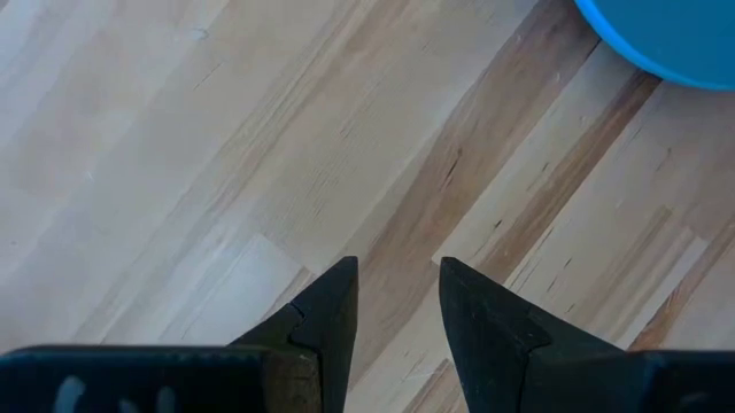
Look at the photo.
the blue plate at (x=672, y=34) lateral offset: 16.0 cm right
the blue plate at (x=672, y=34) depth estimate: 20.8 cm
Aim at the blue plate at (x=672, y=34) image vertical direction: Up
